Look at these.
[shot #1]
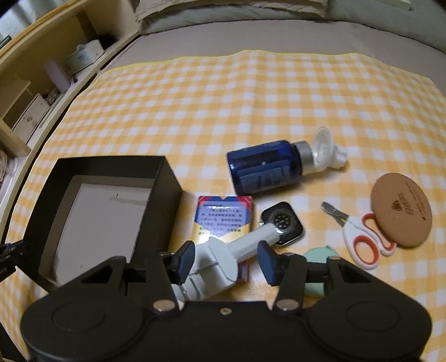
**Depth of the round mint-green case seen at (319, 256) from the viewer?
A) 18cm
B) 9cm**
A

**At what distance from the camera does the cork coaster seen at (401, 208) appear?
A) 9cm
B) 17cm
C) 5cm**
B

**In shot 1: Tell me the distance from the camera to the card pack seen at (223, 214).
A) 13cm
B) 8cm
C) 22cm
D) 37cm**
C

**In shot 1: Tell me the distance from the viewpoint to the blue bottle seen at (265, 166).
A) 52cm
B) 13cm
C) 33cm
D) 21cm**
D

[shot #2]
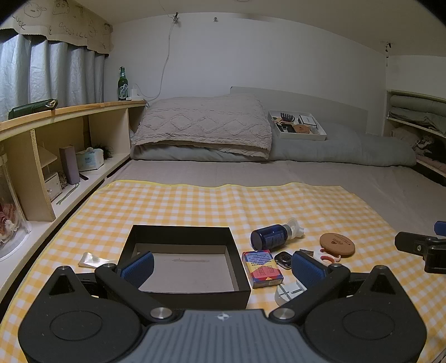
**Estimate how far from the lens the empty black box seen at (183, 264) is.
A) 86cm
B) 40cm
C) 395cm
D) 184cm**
B

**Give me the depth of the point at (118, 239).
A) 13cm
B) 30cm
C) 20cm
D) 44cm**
D

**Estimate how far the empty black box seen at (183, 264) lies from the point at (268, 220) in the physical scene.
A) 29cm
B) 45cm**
A

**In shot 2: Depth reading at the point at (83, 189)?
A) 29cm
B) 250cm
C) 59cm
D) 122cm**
C

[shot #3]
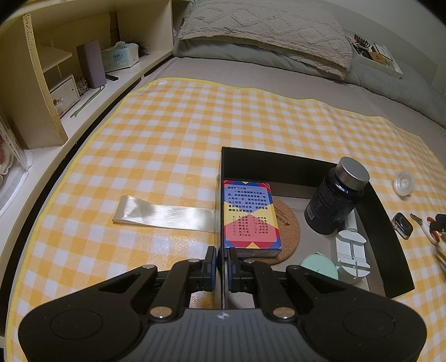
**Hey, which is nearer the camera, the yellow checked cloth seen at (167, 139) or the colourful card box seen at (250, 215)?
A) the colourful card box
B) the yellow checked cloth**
A

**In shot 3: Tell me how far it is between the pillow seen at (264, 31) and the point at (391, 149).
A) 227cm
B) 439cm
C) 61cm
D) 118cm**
C

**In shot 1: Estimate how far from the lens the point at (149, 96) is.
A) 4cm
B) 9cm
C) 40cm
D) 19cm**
C

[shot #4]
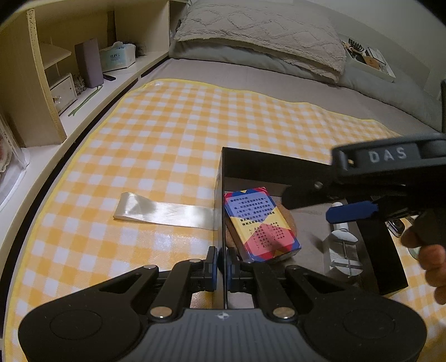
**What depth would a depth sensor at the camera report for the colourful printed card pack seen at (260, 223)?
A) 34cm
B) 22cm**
B

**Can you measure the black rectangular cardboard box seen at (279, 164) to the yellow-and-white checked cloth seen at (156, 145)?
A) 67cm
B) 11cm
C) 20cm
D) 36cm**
C

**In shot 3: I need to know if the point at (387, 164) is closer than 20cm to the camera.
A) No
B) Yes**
A

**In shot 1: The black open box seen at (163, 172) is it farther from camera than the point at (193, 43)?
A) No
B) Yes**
A

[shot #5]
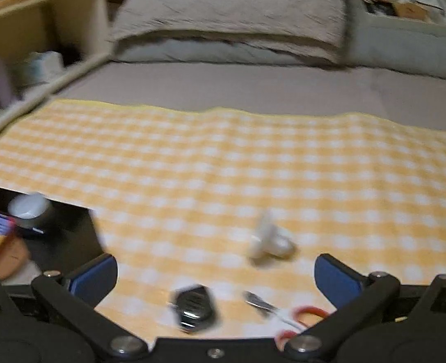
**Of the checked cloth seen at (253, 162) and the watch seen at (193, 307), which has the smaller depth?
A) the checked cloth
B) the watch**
B

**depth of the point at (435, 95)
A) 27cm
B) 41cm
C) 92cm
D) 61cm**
D

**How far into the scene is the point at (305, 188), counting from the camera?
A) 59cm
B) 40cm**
B

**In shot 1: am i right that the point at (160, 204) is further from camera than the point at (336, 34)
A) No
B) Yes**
A

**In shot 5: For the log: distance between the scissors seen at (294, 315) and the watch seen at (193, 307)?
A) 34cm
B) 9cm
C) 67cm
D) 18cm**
B

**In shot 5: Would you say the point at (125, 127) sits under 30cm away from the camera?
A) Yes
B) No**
B

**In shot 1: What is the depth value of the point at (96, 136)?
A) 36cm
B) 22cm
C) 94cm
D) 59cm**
A

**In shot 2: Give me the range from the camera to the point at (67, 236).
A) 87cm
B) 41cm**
B

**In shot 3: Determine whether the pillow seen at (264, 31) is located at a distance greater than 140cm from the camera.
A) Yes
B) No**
B

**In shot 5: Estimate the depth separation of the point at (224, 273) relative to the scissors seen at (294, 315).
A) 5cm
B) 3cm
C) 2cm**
A

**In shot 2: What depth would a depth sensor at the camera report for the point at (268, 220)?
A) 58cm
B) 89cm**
A

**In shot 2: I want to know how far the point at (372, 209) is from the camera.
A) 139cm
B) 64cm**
B

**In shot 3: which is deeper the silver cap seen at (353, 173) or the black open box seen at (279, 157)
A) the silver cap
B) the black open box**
B

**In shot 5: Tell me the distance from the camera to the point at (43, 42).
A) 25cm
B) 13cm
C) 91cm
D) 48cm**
C

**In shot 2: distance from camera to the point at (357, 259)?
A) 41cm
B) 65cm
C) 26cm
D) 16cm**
A

